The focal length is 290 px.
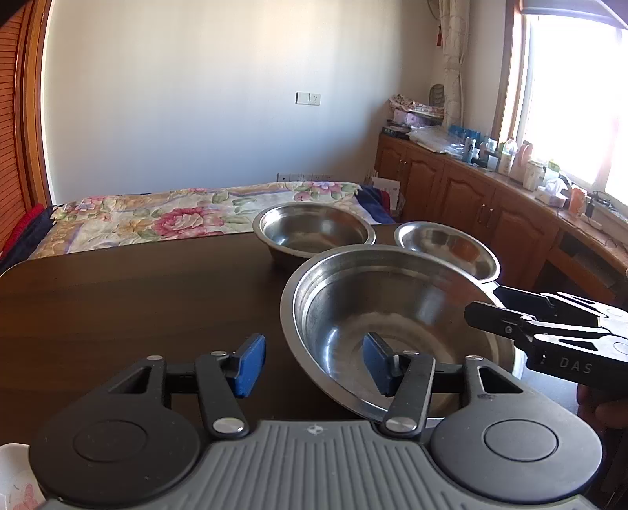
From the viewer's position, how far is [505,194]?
108.9 cm

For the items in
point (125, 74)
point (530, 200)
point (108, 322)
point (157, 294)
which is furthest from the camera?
point (125, 74)

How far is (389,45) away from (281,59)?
0.81 meters

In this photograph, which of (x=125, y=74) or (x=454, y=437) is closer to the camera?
(x=454, y=437)

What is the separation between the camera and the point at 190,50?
1.30 m

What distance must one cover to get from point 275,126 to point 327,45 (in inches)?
27.53

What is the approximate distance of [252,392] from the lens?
0.19 metres

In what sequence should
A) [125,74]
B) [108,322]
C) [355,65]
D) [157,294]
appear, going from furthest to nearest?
[355,65], [125,74], [157,294], [108,322]

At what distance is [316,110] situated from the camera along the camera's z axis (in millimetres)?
1797

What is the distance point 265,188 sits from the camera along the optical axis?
1.24 m

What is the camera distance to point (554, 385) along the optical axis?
20.3 cm

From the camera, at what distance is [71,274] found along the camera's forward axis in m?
0.25

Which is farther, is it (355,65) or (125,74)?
(355,65)

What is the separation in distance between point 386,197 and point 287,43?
125.3cm

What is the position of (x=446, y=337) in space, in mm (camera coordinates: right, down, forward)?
(104, 52, 215)

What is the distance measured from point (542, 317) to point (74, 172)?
2357 millimetres

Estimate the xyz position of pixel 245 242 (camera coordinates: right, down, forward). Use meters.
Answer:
(-0.086, -0.037, 0.346)

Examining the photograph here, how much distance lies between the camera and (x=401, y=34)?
5.135ft

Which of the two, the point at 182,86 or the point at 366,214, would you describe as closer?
the point at 366,214

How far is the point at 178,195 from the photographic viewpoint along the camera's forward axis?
1.14 meters

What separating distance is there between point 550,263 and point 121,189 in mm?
2478

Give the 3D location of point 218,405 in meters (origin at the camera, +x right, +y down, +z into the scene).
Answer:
(-0.025, 0.034, 0.066)

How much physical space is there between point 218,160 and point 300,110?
654 mm
